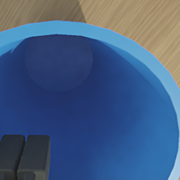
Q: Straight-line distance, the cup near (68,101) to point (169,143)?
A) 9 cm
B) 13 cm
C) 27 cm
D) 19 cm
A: A
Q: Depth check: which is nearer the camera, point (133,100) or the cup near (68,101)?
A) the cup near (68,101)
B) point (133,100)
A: B
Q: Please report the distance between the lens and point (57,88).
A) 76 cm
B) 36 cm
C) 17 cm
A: C
